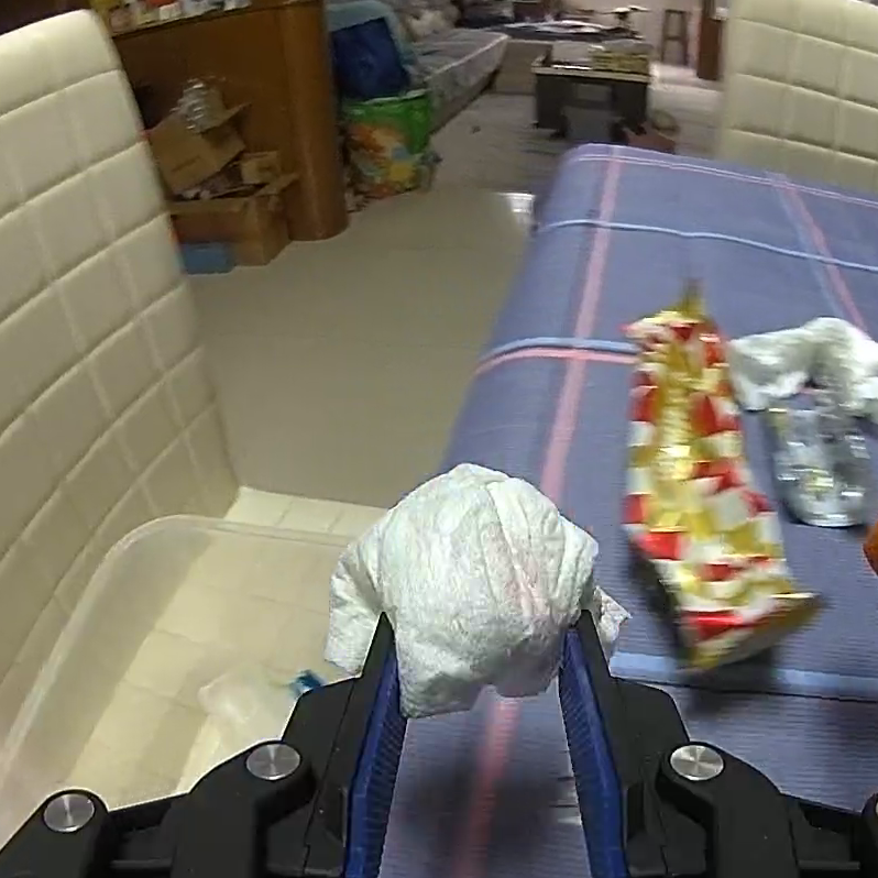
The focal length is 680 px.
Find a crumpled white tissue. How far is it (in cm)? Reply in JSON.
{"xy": [472, 590], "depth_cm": 11.2}
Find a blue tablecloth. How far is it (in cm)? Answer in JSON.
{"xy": [874, 298], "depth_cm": 37.7}
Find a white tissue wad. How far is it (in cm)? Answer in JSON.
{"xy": [813, 359], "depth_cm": 29.2}
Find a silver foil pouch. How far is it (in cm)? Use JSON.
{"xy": [813, 463], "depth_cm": 24.5}
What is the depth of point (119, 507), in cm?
50.4
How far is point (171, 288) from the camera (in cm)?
50.9
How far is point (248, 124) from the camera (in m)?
1.972
